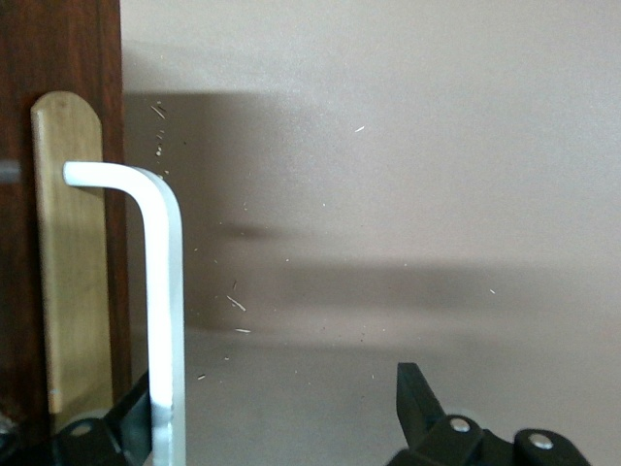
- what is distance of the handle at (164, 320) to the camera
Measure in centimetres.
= 11.7
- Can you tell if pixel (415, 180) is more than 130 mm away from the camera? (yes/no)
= yes
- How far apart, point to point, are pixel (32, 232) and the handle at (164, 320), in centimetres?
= 5.2
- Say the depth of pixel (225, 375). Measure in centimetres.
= 28.0
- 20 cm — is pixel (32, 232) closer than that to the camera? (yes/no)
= yes
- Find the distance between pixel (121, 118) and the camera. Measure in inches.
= 6.0
